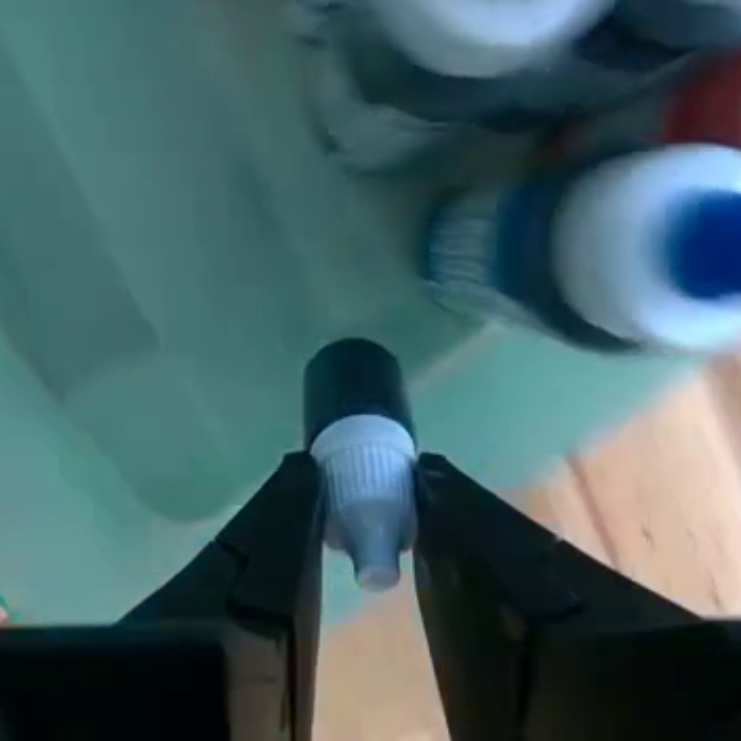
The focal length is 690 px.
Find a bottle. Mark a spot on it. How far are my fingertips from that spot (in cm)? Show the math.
Where the fingertips would meet: pixel (372, 481), depth ≈ 10.9 cm
Bottle: pixel (657, 249), depth ≈ 8.8 cm
Ahead = object depth - fingertip depth = 8.8 - 10.9 = -2.1 cm
Right of the fingertips ≈ 3.5 cm
Down from the fingertips ≈ -3.4 cm
Straight-line distance = √(ahead² + right² + down²) = √((-2.1)² + 3.5² + (-3.4)²) = 5.3 cm
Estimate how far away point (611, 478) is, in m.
0.198
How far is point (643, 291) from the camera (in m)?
0.091
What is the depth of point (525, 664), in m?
0.061
